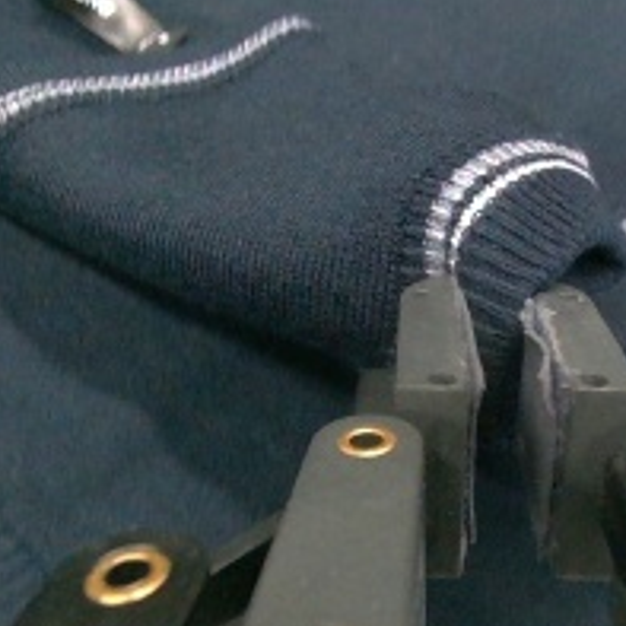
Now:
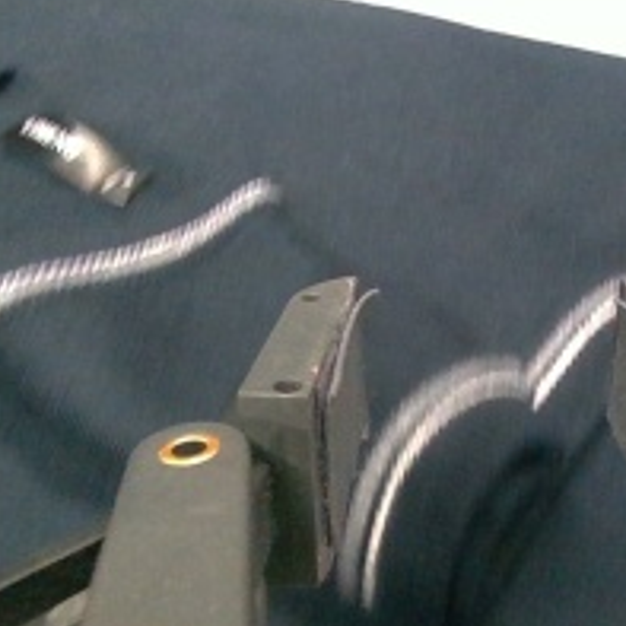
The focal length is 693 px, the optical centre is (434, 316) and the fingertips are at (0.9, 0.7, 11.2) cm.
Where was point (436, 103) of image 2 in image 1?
[493, 8]
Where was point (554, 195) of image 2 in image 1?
[609, 111]
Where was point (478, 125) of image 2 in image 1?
[535, 34]
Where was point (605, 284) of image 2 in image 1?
out of view
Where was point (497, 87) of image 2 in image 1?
out of view
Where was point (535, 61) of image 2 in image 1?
out of view
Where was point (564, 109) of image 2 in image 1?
[624, 26]
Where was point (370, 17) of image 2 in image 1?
out of view
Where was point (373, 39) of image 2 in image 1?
out of view
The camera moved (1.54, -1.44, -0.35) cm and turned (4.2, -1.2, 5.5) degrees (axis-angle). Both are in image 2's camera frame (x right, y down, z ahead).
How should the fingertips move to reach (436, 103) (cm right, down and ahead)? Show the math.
Same point in image 1: (493, 8)
Lens distortion: small
With the camera's turn undone = (493, 8) rotated by (-4.2, 1.2, -5.5) degrees = (479, 62)
Disparity in x = 479 - 436 = 43 px
Pixels from centre = 479 - 434 = 45 px
Depth = (focal length * move right - pixels from centre * move ahead) / disparity = (693 * 1.54 - 45 * (-0.35)) / 43 = (1067.22 - (-15.75)) / 43 = 1082.97 / 43 = 25.2 cm
Right of the camera = (x - centre x) * depth / focal length = (436 - 434) * 25.2 / 693 = 0.1 cm
Down from the camera = (y - centre y) * depth / focal length = (103 - 316) * 25.2 / 693 = -7.7 cm
From the fingertips = (right, down, depth) - fingertips = (0.1, -7.7, 25.2) - (0.9, 0.7, 11.2) = (-0.8, -8.4, 14.0) cm
If I closed now, would that point be between the fingertips? no
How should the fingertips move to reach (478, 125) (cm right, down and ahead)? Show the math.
Same point in image 1: (535, 34)
Lens distortion: small
With the camera's turn undone = (535, 34) rotated by (-4.2, 1.2, -5.5) degrees = (522, 82)
Disparity in x = 522 - 478 = 44 px
Pixels from centre = 522 - 434 = 88 px
Depth = (focal length * move right - pixels from centre * move ahead) / disparity = (693 * 1.54 - 88 * (-0.35)) / 44 = (1067.22 - (-30.8)) / 44 = 1098.02 / 44 = 25.0 cm
Right of the camera = (x - centre x) * depth / focal length = (478 - 434) * 25.0 / 693 = 1.6 cm
Down from the camera = (y - centre y) * depth / focal length = (125 - 316) * 25.0 / 693 = -6.9 cm
From the fingertips = (right, down, depth) - fingertips = (1.6, -6.9, 25.0) - (0.9, 0.7, 11.2) = (0.7, -7.6, 13.8) cm
If I closed now, would that point be between the fingertips? no
